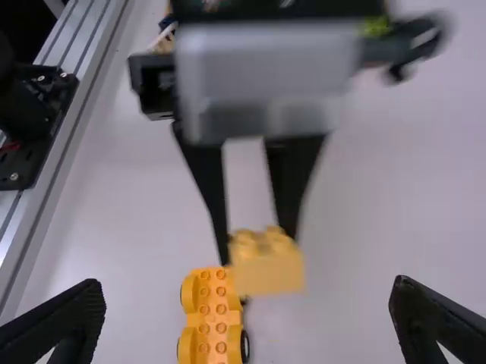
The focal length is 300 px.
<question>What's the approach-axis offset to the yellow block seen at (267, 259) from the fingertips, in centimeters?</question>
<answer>The yellow block seen at (267, 259) is 3.8 cm ahead.</answer>
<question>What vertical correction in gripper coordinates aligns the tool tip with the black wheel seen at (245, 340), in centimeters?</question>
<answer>In the gripper's own frame, the vertical correction needed to align with the black wheel seen at (245, 340) is 16.5 cm down.</answer>
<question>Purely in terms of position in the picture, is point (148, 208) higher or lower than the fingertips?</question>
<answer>In the picture, point (148, 208) appears higher than the fingertips.</answer>
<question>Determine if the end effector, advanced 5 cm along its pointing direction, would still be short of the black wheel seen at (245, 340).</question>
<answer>Yep.</answer>
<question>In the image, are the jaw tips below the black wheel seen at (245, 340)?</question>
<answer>Nope.</answer>
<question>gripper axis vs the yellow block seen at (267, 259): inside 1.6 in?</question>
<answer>Yep.</answer>
